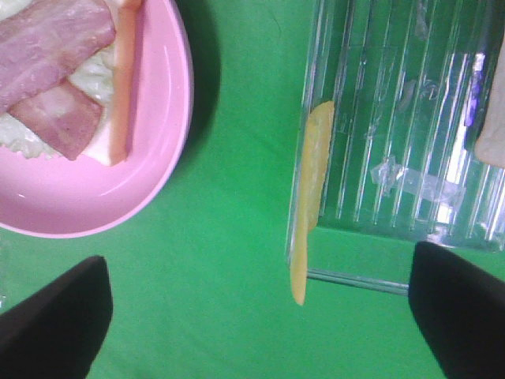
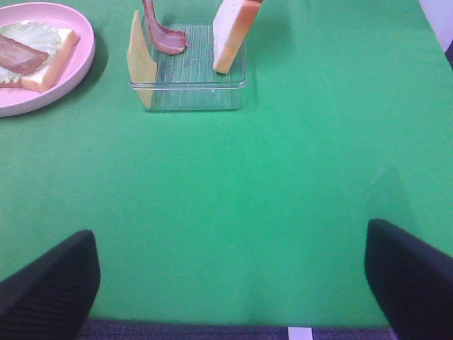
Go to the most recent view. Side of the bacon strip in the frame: left.
